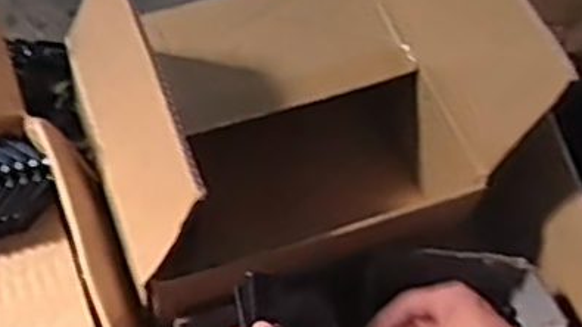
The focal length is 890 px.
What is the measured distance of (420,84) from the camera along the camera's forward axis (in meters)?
0.861

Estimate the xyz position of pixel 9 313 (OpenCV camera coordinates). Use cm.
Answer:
(-24.0, 12.8, 74.9)

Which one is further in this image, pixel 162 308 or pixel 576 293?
pixel 576 293

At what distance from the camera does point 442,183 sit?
0.863 m

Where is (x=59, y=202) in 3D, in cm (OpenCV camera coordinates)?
(-20.1, 3.4, 76.6)

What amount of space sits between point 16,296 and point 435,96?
1.382 ft

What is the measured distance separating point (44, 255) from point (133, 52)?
0.221 m

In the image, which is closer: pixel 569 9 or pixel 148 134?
pixel 148 134

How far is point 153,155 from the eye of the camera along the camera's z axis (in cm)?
64.9

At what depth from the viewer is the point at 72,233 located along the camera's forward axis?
0.759 m

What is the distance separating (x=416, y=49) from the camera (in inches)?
33.32

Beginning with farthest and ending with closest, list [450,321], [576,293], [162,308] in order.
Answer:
[576,293] → [162,308] → [450,321]

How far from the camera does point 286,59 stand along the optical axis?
0.854m

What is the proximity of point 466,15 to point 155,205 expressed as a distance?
32.3 centimetres

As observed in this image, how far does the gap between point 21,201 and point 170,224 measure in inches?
7.48

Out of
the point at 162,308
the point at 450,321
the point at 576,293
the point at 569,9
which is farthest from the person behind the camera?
the point at 569,9

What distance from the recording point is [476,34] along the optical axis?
79.3 cm

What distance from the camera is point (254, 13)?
0.831 meters

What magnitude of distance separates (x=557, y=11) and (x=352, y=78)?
1.010 feet

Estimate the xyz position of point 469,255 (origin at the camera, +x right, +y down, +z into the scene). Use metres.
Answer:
(0.153, 0.079, 0.799)

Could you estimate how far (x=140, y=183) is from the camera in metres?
0.676

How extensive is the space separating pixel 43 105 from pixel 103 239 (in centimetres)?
23.8

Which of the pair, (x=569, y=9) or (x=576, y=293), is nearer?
(x=576, y=293)
